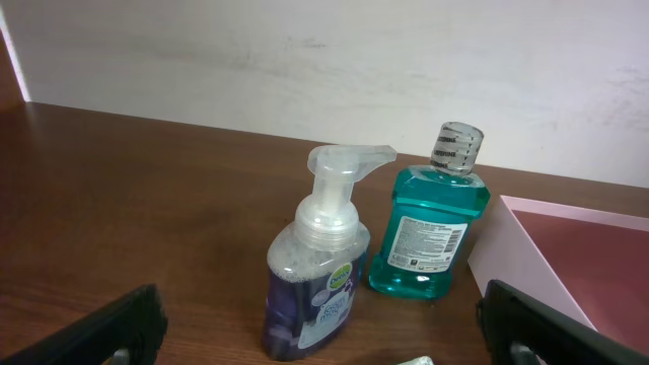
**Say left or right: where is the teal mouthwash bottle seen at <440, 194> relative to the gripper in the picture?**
Right.

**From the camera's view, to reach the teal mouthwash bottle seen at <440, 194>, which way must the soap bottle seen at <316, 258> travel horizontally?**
Right.

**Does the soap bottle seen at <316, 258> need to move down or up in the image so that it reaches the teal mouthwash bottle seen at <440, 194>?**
Up.

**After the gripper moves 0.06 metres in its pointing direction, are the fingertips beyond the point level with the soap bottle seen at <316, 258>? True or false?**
False.

